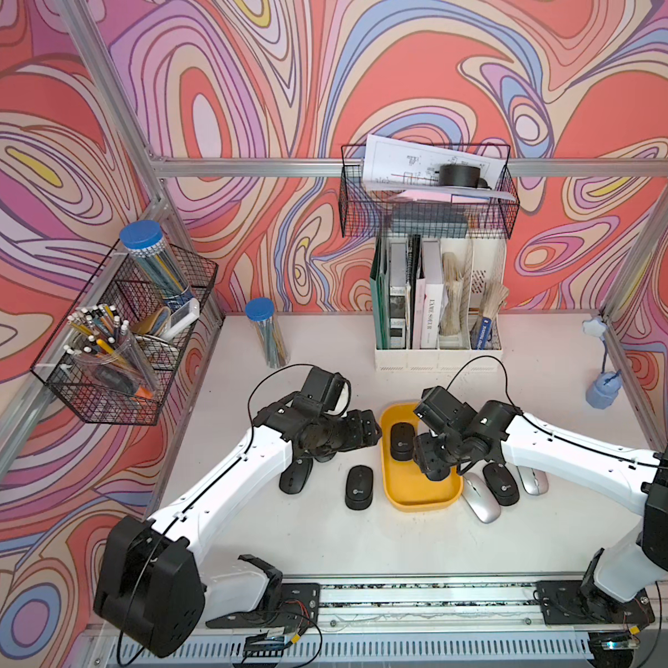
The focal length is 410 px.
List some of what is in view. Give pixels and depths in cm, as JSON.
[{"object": "green folder", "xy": [380, 281], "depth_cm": 88.3}, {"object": "black tape roll", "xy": [450, 176], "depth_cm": 84.0}, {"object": "blue lid tube in basket", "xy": [145, 241], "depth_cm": 70.6}, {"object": "clear pen holder cup", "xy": [98, 335], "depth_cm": 60.9}, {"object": "white papers in basket", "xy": [387, 162], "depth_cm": 86.9}]
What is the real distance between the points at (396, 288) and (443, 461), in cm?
41.3
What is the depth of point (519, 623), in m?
0.74
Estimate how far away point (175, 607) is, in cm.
39.9
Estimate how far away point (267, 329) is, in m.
0.99
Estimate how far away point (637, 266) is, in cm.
111.4
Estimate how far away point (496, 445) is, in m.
0.56
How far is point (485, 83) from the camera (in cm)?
81.9
